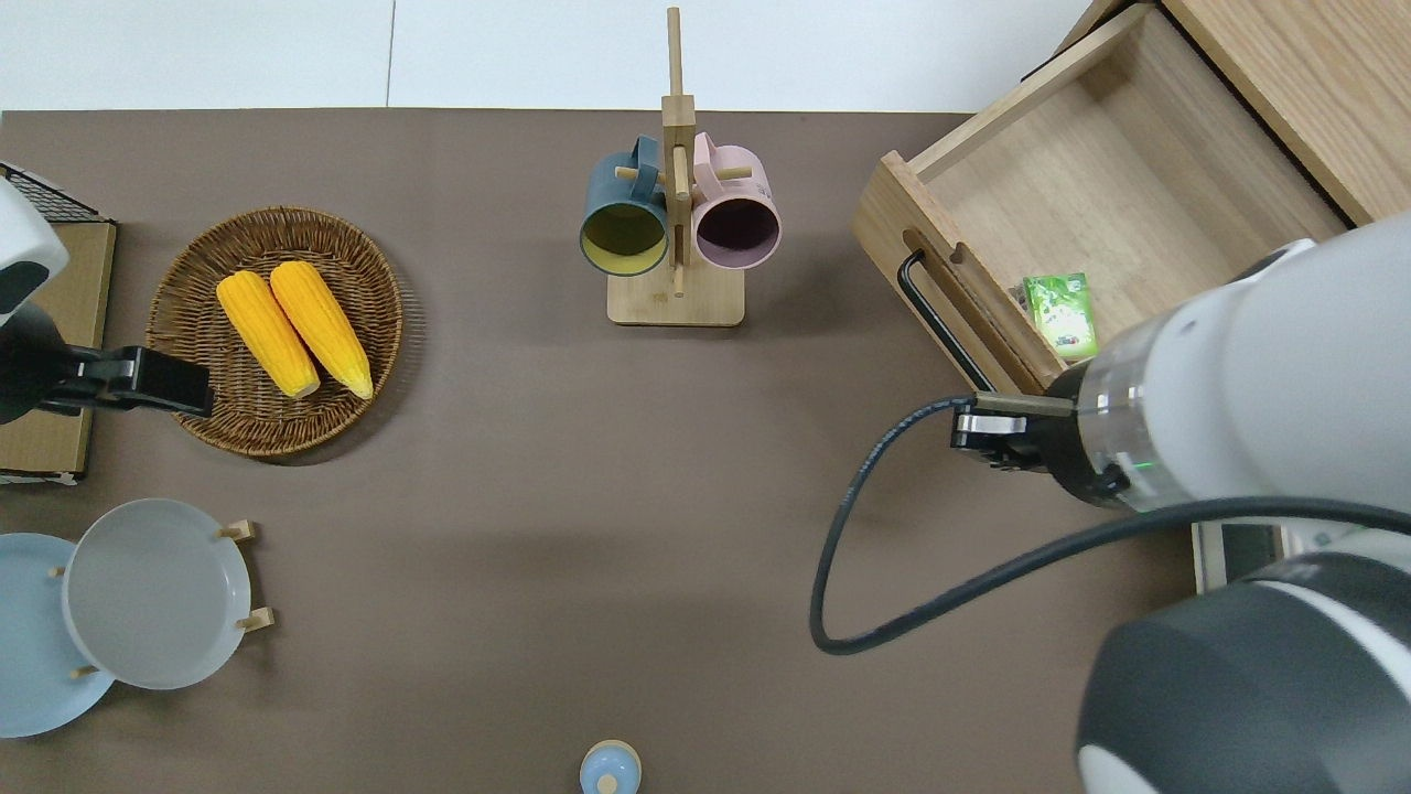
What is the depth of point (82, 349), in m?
0.448
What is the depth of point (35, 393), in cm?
40.5
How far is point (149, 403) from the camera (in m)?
0.471
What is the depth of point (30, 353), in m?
0.395
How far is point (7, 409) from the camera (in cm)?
39.8
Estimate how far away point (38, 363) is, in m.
0.401
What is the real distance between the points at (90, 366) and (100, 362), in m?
0.006
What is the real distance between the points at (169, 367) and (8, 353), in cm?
7.7
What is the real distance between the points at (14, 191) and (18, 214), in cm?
1.9
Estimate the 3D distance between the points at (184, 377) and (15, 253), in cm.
14.2
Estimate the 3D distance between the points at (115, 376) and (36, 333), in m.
0.041
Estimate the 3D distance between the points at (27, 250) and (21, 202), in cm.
2.9
